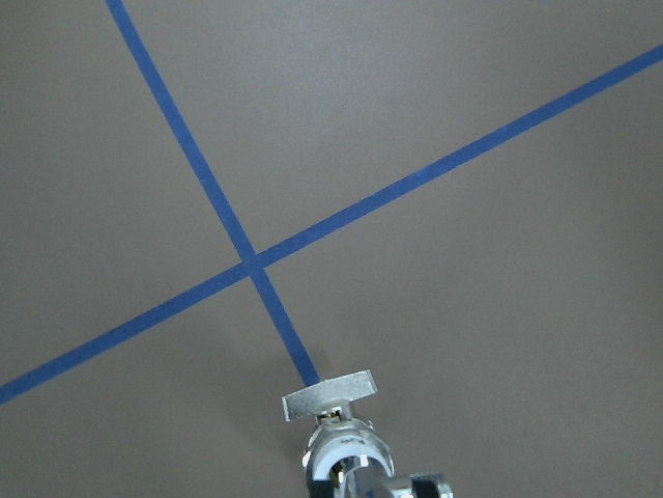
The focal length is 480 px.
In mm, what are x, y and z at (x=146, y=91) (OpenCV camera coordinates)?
(-126, -105, 324)

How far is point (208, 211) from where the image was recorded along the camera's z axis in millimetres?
311

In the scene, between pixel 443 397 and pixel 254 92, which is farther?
pixel 254 92

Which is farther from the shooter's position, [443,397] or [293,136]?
[293,136]

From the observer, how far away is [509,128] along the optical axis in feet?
1.065

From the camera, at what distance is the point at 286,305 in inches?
11.87

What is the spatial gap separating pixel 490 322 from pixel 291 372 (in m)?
0.129

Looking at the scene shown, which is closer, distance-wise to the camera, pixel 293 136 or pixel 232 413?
pixel 232 413

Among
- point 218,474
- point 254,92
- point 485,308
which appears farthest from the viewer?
point 254,92

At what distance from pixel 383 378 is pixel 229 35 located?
0.830 feet

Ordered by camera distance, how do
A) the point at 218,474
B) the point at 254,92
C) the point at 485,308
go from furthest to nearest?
the point at 254,92
the point at 485,308
the point at 218,474

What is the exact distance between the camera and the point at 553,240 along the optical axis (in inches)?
12.30

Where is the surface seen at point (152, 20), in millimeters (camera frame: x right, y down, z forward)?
(-125, -159, 333)

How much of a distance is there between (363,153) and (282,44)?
0.096 m

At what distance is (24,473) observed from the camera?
28.1cm

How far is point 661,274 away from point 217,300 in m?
0.288

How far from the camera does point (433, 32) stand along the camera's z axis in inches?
13.23

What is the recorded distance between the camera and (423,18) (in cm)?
33.8

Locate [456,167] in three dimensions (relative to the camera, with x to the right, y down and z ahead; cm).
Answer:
(8.3, -5.3, 31.9)

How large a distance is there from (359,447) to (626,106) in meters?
0.293

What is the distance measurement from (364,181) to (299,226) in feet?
0.172

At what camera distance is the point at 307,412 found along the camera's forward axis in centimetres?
24.3

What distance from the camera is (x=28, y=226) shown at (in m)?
0.306
